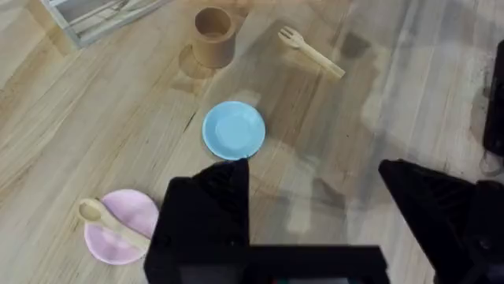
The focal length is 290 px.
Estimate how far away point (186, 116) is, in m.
0.372
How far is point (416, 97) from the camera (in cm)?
41.7
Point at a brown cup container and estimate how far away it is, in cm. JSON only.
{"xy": [214, 24], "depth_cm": 37.9}
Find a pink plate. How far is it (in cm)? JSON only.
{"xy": [128, 203], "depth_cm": 32.3}
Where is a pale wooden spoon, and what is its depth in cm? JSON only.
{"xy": [93, 213], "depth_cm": 30.8}
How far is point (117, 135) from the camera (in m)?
0.354
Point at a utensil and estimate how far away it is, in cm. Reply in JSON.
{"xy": [291, 36], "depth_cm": 42.4}
